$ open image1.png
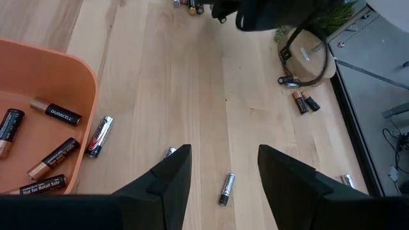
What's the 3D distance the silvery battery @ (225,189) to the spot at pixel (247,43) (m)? Approximately 0.297 meters
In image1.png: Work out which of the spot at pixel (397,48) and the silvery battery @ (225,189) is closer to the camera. The silvery battery @ (225,189)
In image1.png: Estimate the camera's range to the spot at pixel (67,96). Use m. Approximately 0.226 meters
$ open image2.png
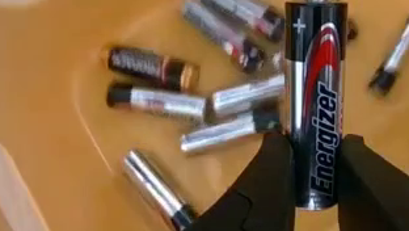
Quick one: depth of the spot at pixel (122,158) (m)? Approximately 0.227 meters
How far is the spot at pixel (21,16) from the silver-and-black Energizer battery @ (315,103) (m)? Approximately 0.140 meters
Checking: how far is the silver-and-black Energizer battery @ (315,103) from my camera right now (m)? Approximately 0.094 meters
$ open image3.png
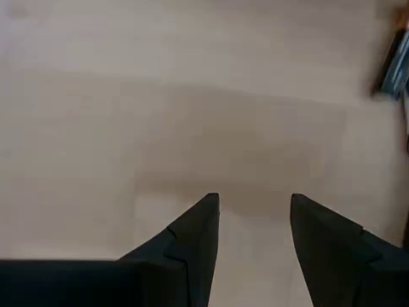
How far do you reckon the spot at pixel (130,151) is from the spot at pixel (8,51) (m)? Approximately 0.075 meters
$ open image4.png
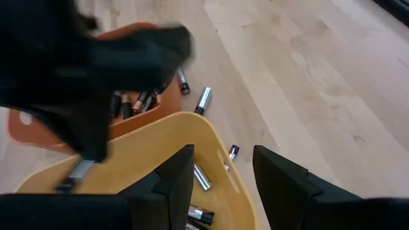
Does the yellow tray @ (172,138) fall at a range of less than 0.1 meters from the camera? No
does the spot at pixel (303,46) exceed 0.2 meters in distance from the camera Yes
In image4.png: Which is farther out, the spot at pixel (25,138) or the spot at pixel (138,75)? The spot at pixel (25,138)
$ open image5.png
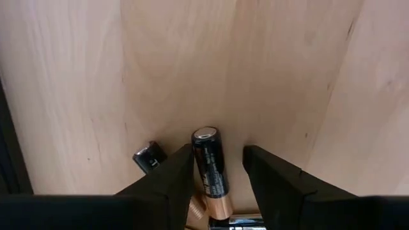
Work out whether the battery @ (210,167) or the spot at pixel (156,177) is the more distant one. The battery @ (210,167)
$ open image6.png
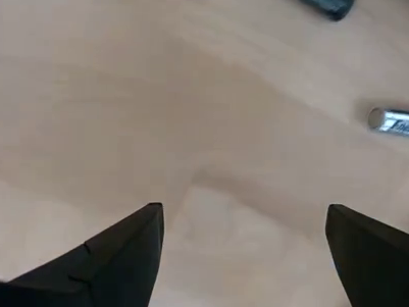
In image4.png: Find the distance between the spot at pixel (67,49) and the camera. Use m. Approximately 0.100 meters
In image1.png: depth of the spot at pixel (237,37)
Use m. Approximately 0.424 meters
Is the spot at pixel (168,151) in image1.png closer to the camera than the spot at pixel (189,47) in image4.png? No
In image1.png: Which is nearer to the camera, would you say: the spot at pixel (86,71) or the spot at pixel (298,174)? The spot at pixel (298,174)
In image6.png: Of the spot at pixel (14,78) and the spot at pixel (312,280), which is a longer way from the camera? The spot at pixel (312,280)
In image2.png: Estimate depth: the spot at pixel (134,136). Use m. Approximately 0.228 meters
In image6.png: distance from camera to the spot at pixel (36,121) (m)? Approximately 0.144 meters
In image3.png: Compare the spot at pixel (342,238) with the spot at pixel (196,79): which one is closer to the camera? The spot at pixel (342,238)
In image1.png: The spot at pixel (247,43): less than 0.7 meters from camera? Yes
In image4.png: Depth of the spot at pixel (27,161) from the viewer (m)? Approximately 0.295 meters
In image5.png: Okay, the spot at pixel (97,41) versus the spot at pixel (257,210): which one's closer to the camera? The spot at pixel (97,41)
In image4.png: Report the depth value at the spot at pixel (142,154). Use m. Approximately 0.239 meters
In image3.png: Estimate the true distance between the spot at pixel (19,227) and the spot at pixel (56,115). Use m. Approximately 0.064 meters
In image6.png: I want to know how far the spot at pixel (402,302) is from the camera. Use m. Approximately 0.069 meters
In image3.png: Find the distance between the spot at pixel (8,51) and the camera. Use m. Approximately 0.144 meters
